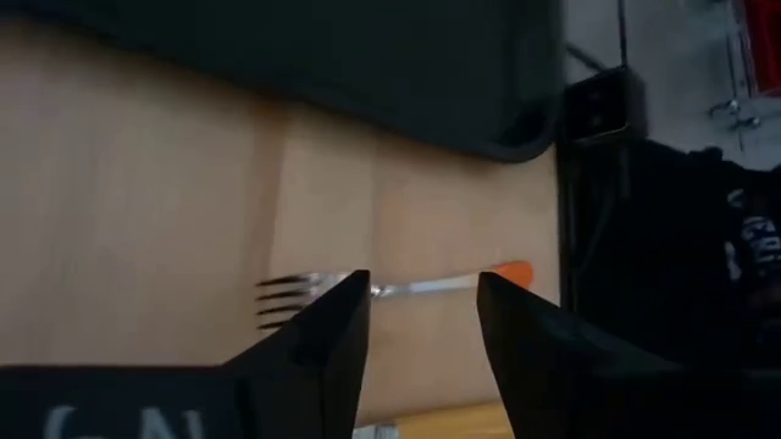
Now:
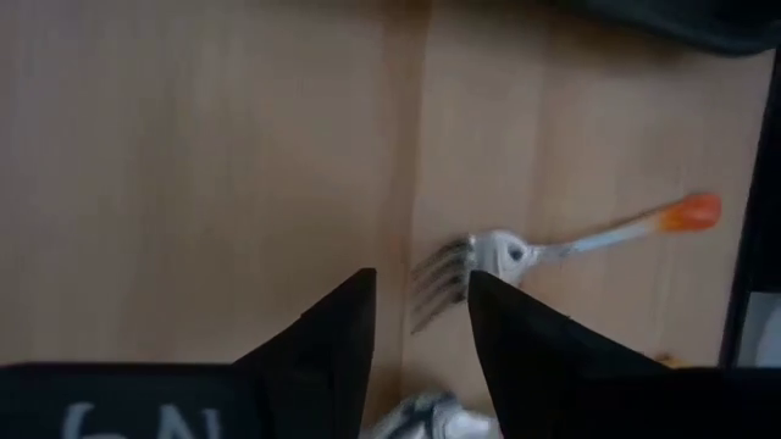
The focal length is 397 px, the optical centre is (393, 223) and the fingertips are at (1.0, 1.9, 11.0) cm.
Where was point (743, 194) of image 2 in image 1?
[553, 266]
